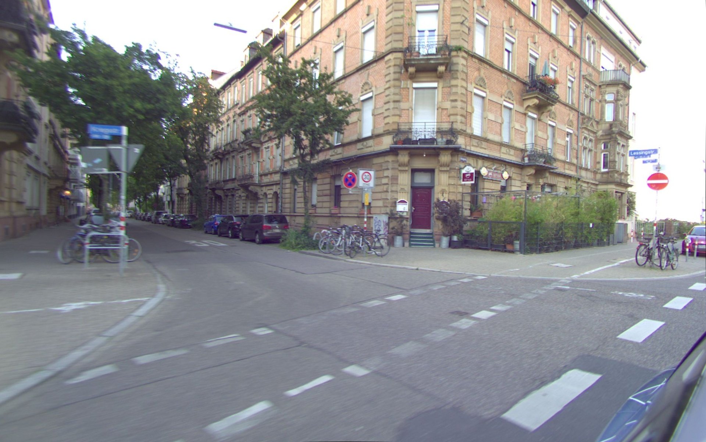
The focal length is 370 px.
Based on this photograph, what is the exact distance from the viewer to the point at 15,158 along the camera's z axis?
714 inches

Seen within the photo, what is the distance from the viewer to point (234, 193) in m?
36.9

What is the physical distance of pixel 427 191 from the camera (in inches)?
702

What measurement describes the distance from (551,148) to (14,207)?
1190 inches

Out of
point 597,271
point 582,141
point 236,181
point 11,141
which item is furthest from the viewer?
point 236,181

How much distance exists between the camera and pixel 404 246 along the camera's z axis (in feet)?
54.3

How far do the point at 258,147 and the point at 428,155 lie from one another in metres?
18.9

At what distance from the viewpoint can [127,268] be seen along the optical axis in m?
9.68

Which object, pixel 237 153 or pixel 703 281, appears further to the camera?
pixel 237 153

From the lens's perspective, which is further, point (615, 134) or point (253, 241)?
point (615, 134)

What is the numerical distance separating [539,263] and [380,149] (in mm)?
8524

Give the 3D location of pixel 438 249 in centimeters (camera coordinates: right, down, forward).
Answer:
(382, 133, 1544)

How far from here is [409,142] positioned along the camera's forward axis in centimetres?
1659

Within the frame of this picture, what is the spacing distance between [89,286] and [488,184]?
1679 centimetres

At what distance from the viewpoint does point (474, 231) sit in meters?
17.2

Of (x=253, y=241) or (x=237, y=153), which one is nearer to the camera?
(x=253, y=241)

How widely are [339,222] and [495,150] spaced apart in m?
9.17

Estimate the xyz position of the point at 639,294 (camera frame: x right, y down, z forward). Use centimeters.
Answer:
(591, 153, 742)

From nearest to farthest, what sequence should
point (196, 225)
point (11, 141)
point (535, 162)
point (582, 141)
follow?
point (11, 141)
point (535, 162)
point (582, 141)
point (196, 225)

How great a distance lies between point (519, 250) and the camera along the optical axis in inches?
578

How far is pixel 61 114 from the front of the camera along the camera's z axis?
12275mm

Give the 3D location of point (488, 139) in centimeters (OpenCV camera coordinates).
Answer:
(704, -373, 1831)

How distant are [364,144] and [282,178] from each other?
33.6 feet
